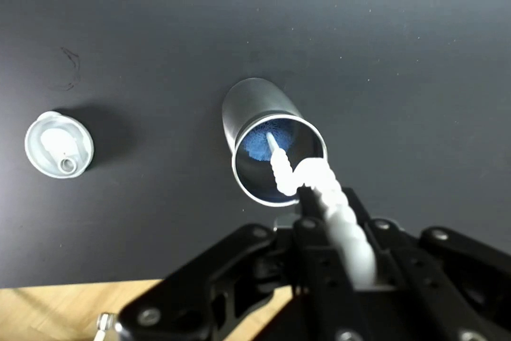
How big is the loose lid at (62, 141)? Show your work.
True size ≈ 9.3 cm
Edges: (39, 171), (78, 122)
Size in the image = √((78 - 39)² + (171 - 122)²) = 63 px
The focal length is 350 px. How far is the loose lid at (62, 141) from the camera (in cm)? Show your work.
Depth = focal length × true size / size in the image = 350 × 9.3 / 63 = 51.7 cm
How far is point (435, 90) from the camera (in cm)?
55.0
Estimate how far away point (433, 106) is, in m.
0.560
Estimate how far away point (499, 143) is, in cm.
60.1
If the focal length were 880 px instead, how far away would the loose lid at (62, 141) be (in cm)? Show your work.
Depth = focal length × true size / size in the image = 880 × 9.3 / 63 = 129.9 cm
